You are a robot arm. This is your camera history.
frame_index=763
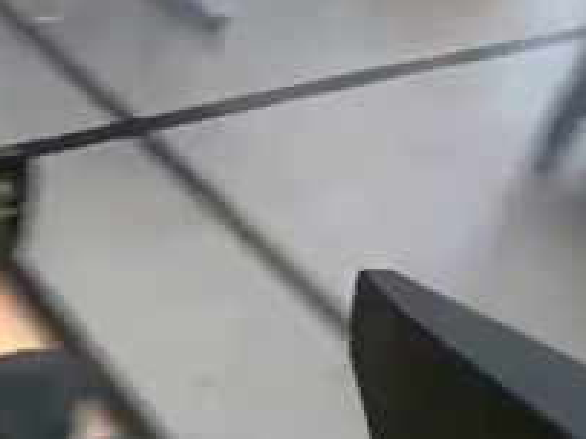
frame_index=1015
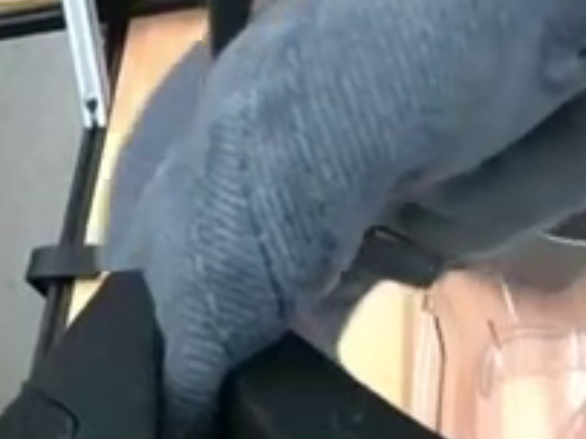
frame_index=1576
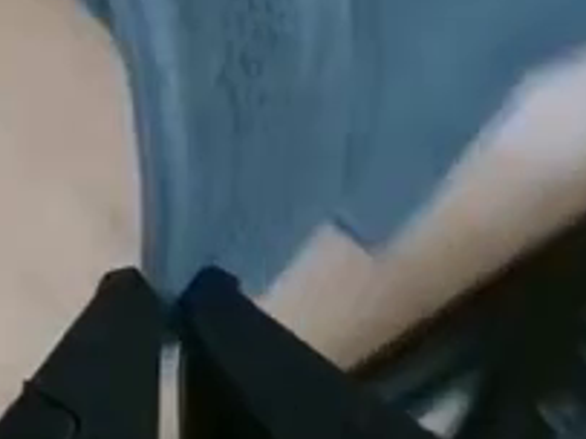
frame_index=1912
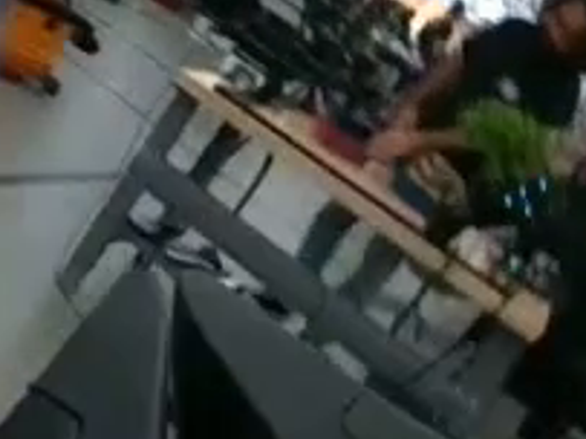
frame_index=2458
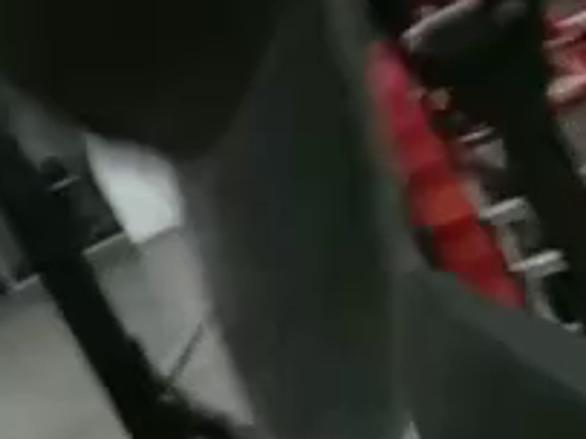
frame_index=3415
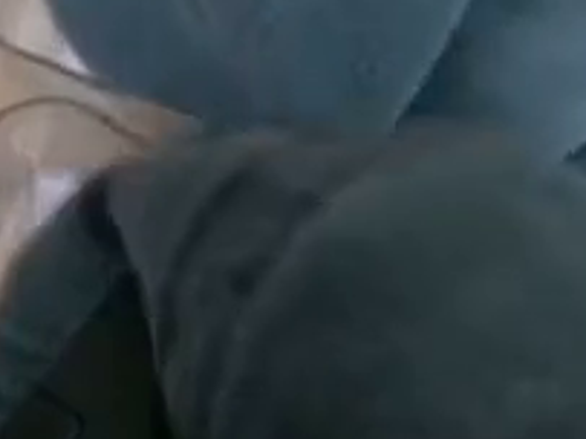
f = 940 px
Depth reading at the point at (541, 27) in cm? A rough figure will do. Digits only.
29
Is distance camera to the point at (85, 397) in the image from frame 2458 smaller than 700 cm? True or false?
True.
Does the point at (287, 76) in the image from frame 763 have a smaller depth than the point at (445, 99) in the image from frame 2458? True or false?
False.
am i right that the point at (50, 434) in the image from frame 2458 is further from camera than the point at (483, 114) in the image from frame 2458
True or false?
True.
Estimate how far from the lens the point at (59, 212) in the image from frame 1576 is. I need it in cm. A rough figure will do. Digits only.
32
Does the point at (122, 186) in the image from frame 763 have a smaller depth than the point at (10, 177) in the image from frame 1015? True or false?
False.
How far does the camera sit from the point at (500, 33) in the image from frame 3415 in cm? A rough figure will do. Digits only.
29
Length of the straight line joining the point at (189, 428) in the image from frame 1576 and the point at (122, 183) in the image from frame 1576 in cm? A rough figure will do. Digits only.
24
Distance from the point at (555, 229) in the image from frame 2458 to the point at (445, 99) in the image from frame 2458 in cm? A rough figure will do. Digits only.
12
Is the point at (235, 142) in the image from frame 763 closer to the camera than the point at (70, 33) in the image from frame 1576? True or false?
False.
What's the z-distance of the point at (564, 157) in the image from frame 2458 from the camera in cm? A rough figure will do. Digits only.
68
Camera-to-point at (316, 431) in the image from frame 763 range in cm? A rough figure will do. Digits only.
202
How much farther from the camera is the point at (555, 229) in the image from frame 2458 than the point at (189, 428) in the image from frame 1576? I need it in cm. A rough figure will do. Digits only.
59
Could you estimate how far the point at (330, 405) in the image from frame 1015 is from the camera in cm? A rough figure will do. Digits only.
7
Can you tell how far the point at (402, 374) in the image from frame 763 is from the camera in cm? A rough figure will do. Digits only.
10
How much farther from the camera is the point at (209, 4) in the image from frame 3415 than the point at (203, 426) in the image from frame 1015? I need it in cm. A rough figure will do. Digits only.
20
